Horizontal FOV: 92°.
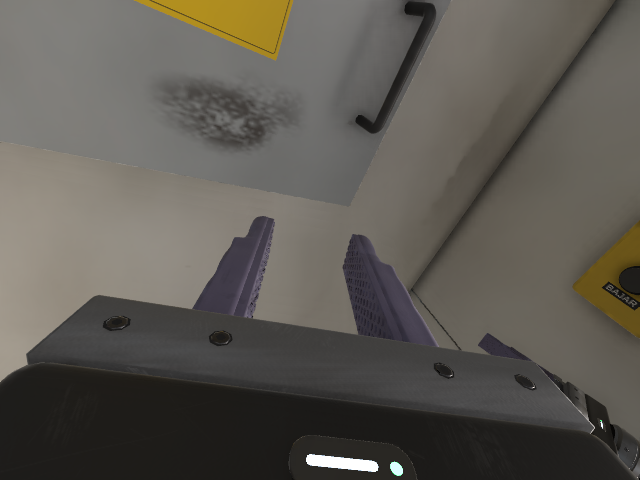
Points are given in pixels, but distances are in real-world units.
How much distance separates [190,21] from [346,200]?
0.228 m

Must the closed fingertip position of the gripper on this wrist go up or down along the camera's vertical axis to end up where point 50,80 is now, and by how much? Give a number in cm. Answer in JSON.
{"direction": "up", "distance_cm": 11.3}

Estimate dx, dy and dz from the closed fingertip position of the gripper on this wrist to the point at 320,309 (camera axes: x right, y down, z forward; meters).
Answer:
(0.007, 0.153, 0.511)

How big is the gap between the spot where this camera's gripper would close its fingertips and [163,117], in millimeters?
173

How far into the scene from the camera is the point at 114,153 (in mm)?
257

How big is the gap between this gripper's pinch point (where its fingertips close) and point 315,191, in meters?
0.178

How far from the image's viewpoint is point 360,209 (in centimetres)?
55.8

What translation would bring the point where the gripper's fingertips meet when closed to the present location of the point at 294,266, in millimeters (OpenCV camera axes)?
(-42, 47, 398)

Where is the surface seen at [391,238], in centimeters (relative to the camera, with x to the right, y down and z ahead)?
(14.7, -0.3, 63.9)

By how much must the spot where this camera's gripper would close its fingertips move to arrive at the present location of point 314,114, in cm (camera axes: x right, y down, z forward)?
(0.1, -12.3, 11.4)

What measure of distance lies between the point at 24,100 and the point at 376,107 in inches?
11.24

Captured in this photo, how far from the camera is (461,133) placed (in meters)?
0.539

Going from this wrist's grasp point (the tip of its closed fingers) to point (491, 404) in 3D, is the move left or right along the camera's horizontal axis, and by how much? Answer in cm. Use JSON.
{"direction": "right", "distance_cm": 4.2}

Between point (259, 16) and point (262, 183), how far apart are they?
0.142 metres

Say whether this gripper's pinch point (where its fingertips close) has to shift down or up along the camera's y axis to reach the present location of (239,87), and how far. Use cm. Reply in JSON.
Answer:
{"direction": "up", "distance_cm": 13.0}

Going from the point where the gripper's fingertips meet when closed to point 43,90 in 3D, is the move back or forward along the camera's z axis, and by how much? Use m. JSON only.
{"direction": "forward", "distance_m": 0.032}

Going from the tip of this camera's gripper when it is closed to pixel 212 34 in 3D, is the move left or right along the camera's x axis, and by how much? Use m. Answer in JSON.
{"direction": "left", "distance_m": 0.075}

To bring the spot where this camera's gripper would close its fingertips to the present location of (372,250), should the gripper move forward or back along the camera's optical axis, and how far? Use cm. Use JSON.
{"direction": "back", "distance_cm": 2.1}

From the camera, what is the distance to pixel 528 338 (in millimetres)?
554

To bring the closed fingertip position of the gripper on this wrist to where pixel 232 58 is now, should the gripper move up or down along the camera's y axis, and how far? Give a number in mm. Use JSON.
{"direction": "up", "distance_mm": 147}
